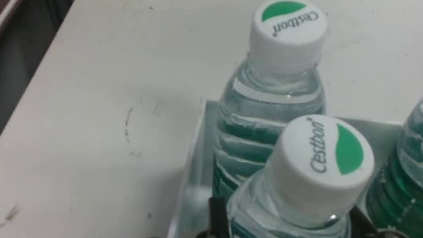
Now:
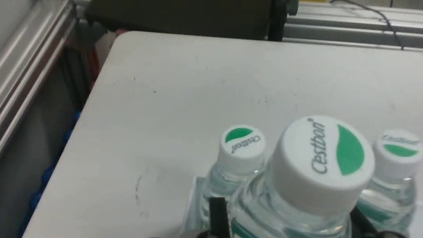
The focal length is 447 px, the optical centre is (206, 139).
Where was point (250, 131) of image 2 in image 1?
[302, 6]
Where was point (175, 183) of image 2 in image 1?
[176, 117]
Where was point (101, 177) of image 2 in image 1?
[81, 108]
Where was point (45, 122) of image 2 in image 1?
[25, 57]
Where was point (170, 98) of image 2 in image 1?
[171, 16]
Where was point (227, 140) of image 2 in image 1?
[264, 18]
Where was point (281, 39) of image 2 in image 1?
out of view
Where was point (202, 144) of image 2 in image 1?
[211, 71]
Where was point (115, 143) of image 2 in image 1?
[100, 67]
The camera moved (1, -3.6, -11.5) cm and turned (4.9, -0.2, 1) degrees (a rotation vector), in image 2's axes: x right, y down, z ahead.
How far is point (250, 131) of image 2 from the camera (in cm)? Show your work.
Same point in image 1: (302, 6)
Lens distortion: small
Without the rotation = (302, 6) rotated by (-4.9, 0.2, -1) degrees = (300, 45)
Shift in y = 45 - 131 = -86 px
Pixels from centre = 45 - 139 = -94 px
Depth = (focal length * move down - pixels from centre * move ahead) / shift = (447 * (-3.6) - (-94) * (-11.5)) / (-86) = (-1609.2 - 1081) / (-86) = -2690.2 / (-86) = 31.3 cm
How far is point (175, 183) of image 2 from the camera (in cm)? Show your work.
Same point in image 1: (176, 117)
Lens distortion: small
Without the rotation = (176, 117) rotated by (-4.9, 0.2, -1) degrees = (178, 156)
Shift in y = 156 - 183 = -27 px
Pixels from centre = 156 - 139 = 17 px
Depth = (focal length * move down - pixels from centre * move ahead) / shift = (447 * (-3.6) - 17 * (-11.5)) / (-27) = (-1609.2 - (-195.5)) / (-27) = -1413.7 / (-27) = 52.4 cm
